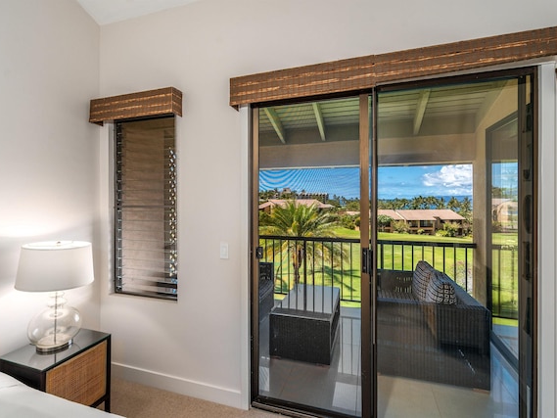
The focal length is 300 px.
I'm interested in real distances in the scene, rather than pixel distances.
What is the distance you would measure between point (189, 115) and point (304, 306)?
5.43ft

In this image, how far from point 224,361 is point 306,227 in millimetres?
1160

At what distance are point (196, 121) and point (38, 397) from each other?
184cm

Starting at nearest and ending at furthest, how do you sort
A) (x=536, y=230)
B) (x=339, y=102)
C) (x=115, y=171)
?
(x=536, y=230) < (x=339, y=102) < (x=115, y=171)

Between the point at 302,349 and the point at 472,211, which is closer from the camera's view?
the point at 472,211

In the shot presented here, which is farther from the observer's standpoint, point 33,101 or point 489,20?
point 33,101

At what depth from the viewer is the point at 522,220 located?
5.40 feet

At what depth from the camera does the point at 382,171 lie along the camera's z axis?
1.86m

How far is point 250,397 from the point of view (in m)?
2.11

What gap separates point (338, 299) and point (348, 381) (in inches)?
21.4

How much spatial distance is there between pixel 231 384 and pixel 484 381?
158cm

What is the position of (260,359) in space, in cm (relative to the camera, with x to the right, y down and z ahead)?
(-13, 108, 215)

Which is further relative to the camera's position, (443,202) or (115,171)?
(115,171)

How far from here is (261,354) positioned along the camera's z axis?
215 centimetres

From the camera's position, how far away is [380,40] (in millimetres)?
1860

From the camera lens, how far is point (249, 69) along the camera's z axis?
2120 mm

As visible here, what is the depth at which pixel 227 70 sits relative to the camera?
7.11ft

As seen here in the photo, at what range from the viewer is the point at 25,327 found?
202cm

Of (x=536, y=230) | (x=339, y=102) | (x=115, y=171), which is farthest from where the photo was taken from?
(x=115, y=171)

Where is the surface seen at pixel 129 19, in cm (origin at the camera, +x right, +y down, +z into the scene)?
(-125, -159, 245)

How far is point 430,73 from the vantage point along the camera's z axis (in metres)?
1.71

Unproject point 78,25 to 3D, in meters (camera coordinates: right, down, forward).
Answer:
(-1.62, -1.49, 2.36)

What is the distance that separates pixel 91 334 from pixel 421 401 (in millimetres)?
2188
